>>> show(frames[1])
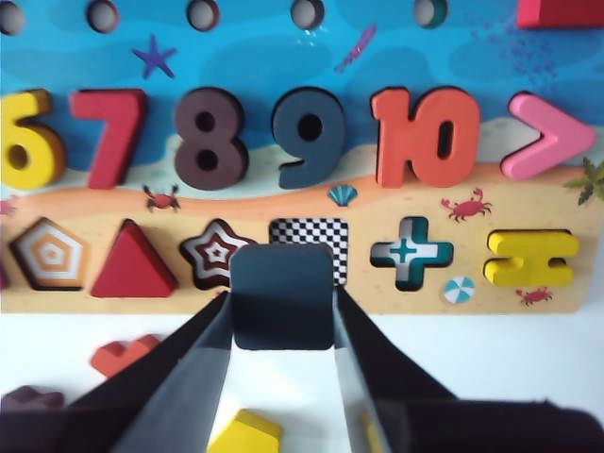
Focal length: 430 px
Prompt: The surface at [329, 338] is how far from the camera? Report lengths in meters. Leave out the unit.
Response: 0.119

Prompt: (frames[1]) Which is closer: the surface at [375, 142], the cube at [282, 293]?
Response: cube at [282, 293]

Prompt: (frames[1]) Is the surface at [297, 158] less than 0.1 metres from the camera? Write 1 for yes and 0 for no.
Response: 0

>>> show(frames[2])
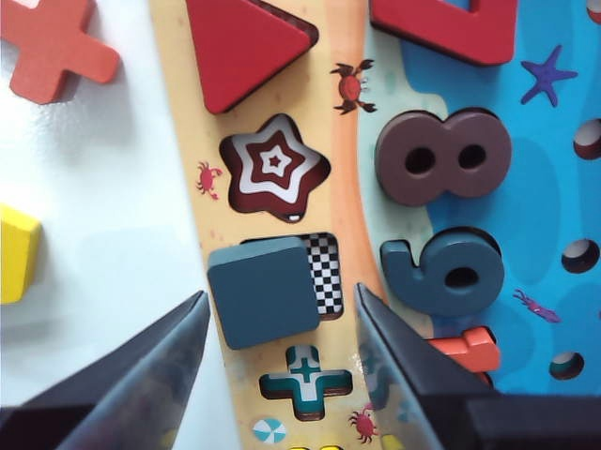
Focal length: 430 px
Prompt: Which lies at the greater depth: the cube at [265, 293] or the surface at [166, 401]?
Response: cube at [265, 293]

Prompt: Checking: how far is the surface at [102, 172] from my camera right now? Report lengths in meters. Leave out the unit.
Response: 0.142

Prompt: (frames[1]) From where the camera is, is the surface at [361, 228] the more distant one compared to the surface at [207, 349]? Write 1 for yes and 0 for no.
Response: 1

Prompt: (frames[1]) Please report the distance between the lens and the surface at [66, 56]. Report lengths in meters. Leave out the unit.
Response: 0.172

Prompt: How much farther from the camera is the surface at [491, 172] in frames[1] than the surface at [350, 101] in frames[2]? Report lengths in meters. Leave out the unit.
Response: 0.049

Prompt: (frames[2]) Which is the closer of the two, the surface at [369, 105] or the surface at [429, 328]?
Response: surface at [369, 105]

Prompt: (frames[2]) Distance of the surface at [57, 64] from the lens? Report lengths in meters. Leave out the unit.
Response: 0.121

